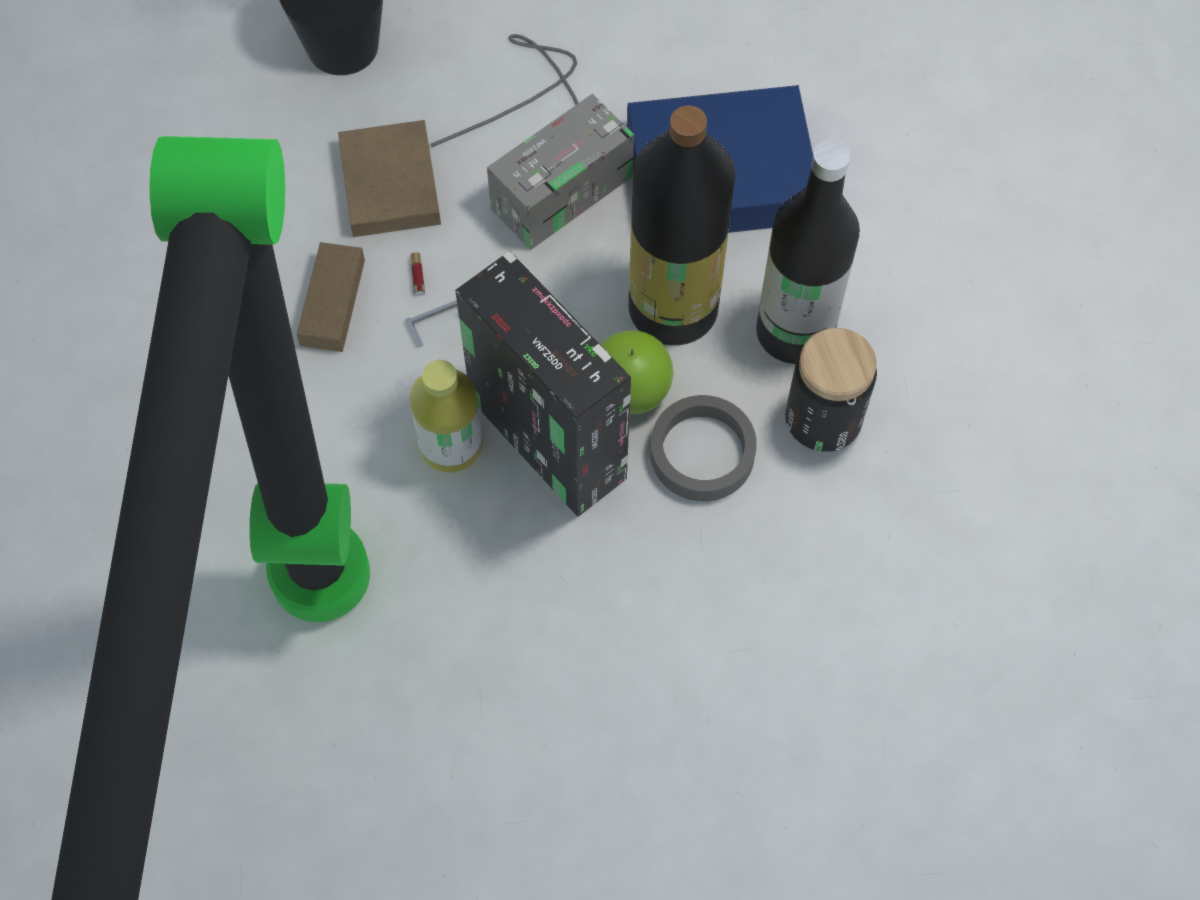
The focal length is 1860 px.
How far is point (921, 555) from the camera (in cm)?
169.9
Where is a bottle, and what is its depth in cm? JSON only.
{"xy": [808, 258], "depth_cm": 160.8}
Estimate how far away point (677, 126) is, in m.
1.522
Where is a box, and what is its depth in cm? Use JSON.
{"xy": [389, 178], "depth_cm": 183.8}
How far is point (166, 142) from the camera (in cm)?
119.7
